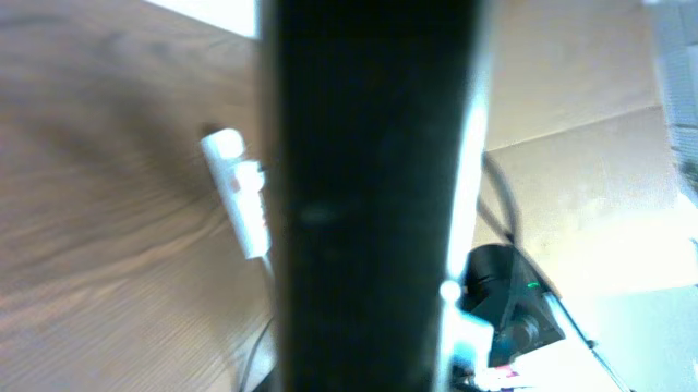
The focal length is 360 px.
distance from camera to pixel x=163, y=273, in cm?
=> 41.6 cm or so.
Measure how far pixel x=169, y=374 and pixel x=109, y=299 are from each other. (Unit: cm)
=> Close to 11.1 cm.
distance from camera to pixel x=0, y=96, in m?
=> Depth: 0.308 m.
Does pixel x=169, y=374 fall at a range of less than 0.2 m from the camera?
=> no
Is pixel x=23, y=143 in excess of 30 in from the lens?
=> no
